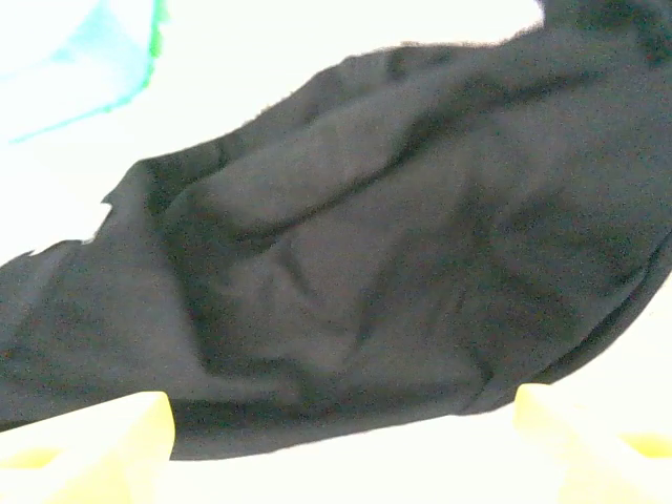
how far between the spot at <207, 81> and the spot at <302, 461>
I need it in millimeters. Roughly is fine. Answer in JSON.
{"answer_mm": 330}

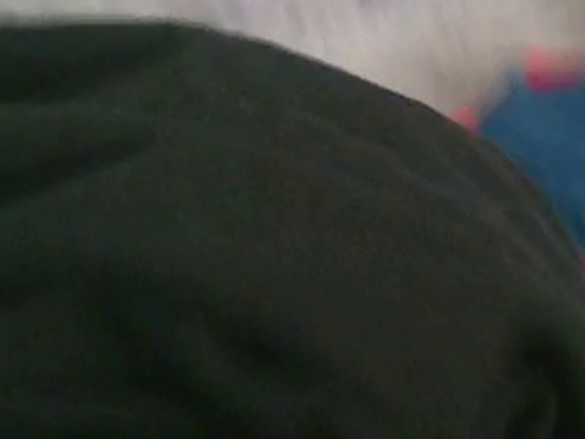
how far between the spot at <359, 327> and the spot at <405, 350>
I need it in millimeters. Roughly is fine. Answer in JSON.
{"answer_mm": 5}

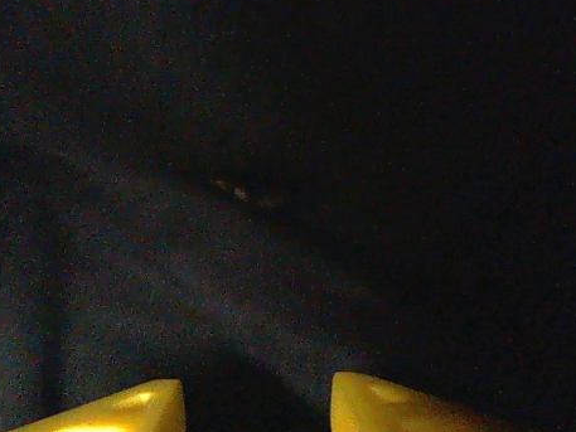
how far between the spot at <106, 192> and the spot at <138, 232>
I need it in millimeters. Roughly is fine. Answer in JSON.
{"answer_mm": 15}

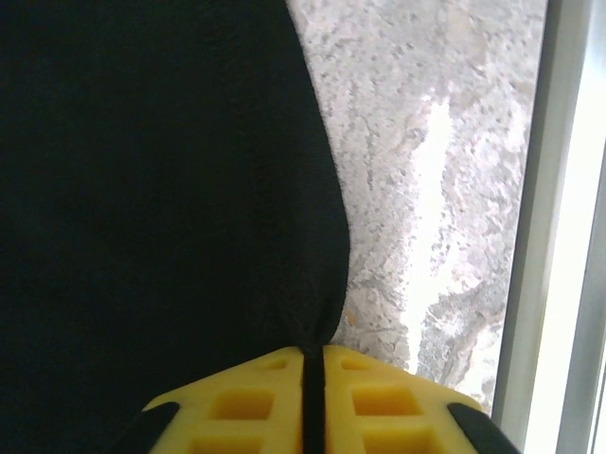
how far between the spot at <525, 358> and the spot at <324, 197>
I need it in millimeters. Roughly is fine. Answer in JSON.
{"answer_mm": 63}

